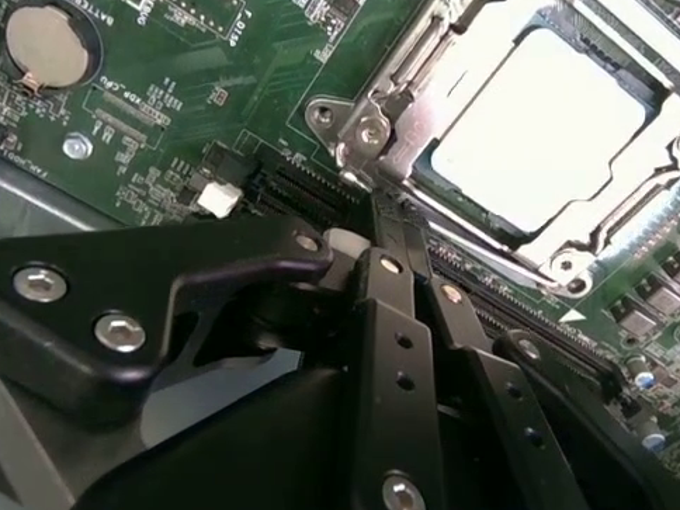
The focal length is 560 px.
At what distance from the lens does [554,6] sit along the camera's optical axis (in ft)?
0.420

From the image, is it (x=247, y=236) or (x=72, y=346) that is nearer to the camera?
(x=72, y=346)

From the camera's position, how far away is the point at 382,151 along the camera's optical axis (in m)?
0.147

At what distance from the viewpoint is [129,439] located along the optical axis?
0.070m

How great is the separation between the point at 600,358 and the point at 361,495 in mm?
151

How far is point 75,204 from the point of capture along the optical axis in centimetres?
16.4

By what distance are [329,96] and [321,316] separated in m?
0.063

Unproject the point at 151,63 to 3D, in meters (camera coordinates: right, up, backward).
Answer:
(-0.048, 0.049, -0.143)

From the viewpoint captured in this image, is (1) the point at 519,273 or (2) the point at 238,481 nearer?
(2) the point at 238,481

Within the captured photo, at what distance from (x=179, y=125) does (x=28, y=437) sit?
0.104 metres

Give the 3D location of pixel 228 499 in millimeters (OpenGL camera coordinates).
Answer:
(-12, -27, -61)

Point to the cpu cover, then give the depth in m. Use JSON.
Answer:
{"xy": [427, 62], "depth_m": 0.134}

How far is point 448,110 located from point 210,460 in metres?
0.105

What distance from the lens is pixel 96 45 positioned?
140mm

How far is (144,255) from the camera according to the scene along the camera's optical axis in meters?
0.085

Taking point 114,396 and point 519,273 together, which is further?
point 519,273

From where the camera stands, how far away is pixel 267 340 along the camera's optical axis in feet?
0.356

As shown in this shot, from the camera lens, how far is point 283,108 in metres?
0.148
